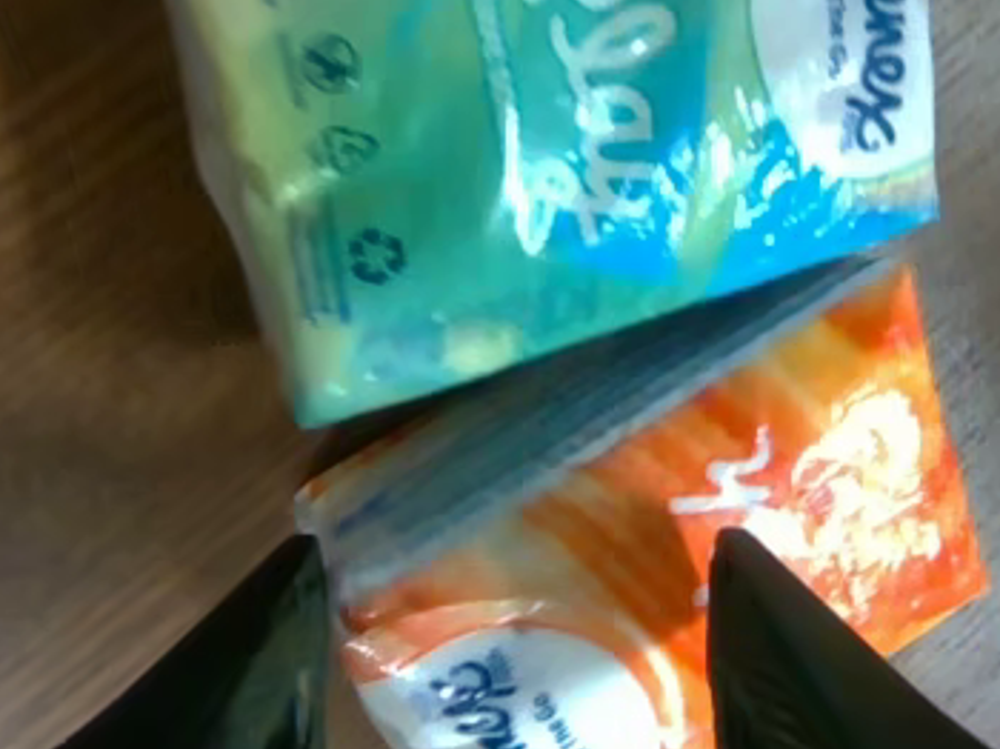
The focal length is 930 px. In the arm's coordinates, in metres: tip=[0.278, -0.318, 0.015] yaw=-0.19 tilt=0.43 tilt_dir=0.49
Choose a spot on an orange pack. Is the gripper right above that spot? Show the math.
Orange pack: at (518, 604)
Where the gripper would land: (516, 582)
Error right in the image: about -0.001 m
Error up in the image: about -0.002 m
Image right, in the arm's axes = (cos(yaw), sin(yaw)) = (cos(-0.19), sin(-0.19)) = (0.982, -0.189)
Image up, in the arm's axes = (-sin(yaw), cos(yaw)) = (0.189, 0.982)
Move = error right * image right + error up * image up = -0.001 * (0.982, -0.189) + (-0.002) * (0.189, 0.982) = (-0.001, -0.002) m
Goal = tip + move = (0.278, -0.318) + (-0.001, -0.002) = (0.277, -0.320) m
Distance to move = sqrt((-0.001)^2 + (-0.002)^2) = 0.002 m
Lined up (within 0.02 m)? 0.002 < 0.02, so yes
